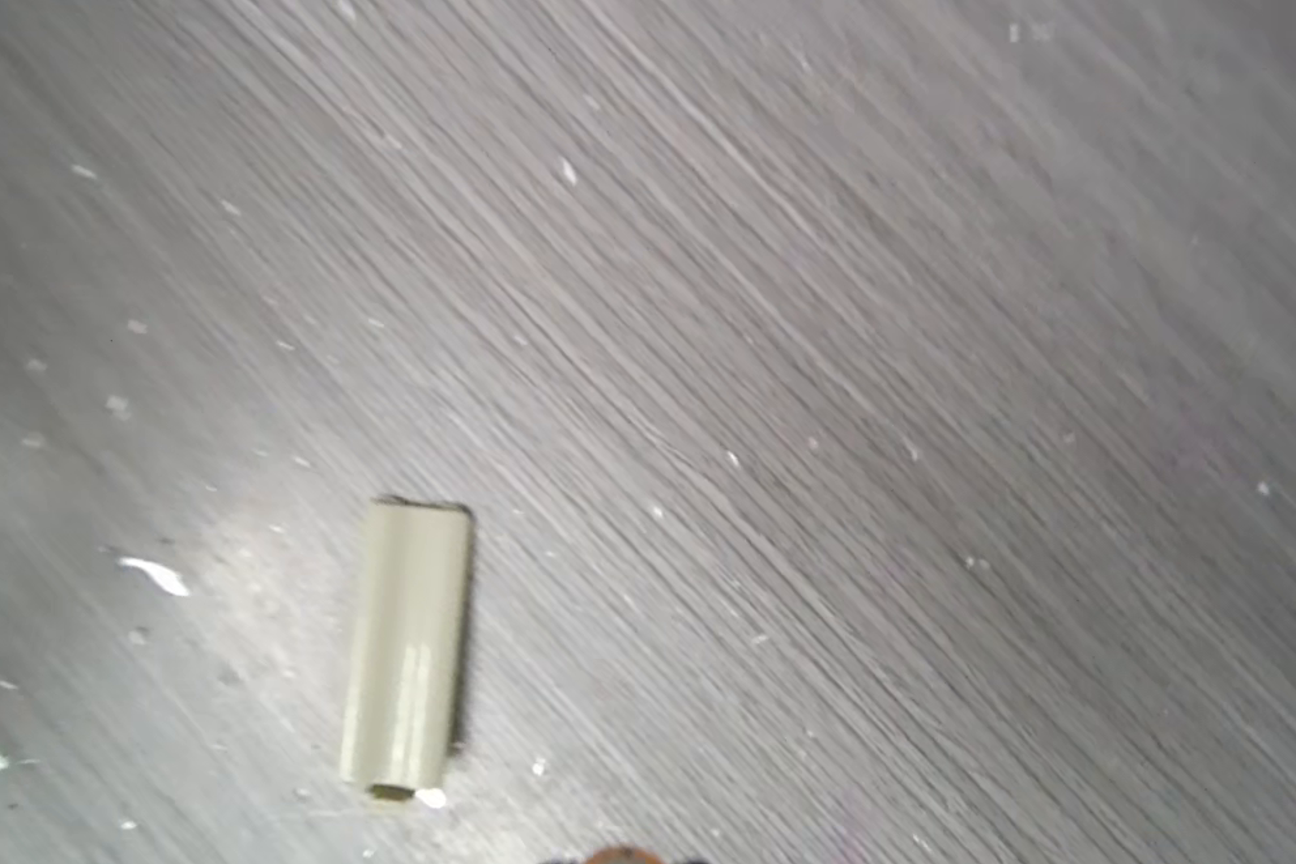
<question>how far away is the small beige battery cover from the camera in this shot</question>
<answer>~7.5 in</answer>
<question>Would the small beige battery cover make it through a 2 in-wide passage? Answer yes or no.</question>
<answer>yes</answer>
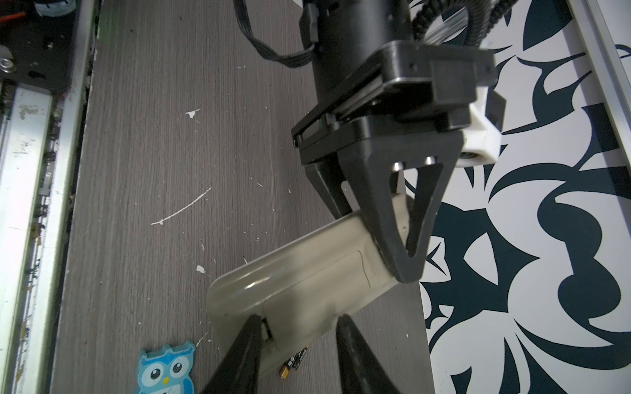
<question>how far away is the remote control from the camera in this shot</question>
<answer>~4.0 in</answer>
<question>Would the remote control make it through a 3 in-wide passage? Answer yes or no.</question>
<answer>yes</answer>
